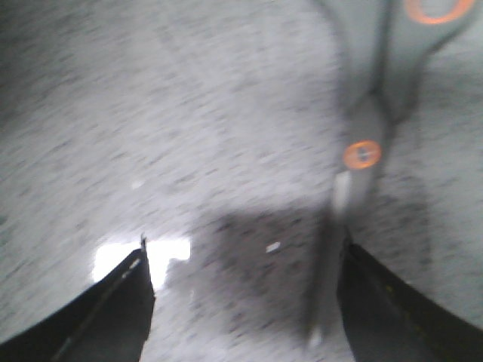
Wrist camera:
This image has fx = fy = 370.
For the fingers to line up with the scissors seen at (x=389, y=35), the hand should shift 6.0 centimetres to the right.
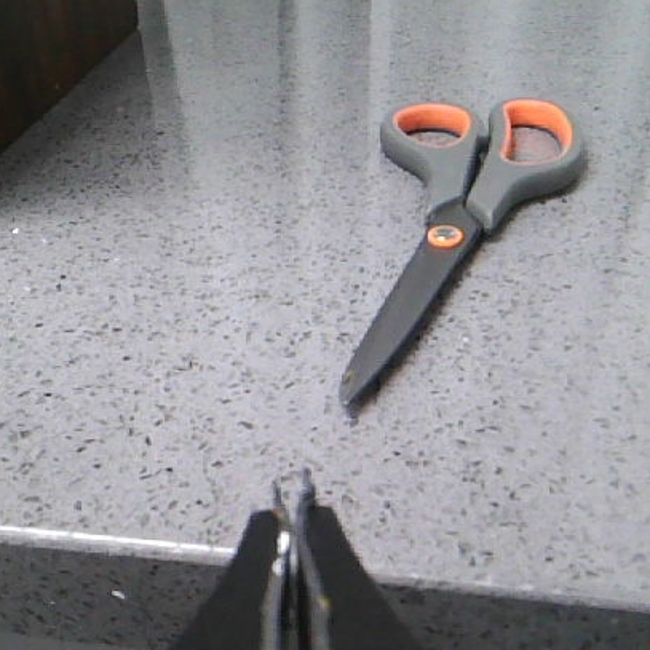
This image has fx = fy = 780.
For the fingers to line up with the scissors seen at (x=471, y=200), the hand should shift 6.3 centimetres to the right.
